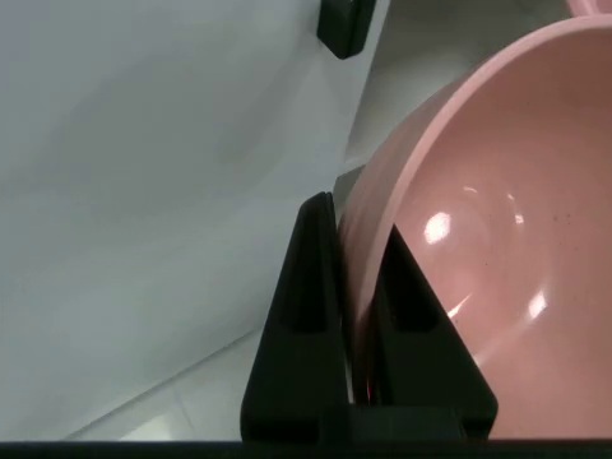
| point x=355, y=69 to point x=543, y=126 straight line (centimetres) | 12.4 |
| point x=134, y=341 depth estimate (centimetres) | 34.6 |
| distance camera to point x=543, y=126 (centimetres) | 13.5 |
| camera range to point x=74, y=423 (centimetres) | 42.4 |
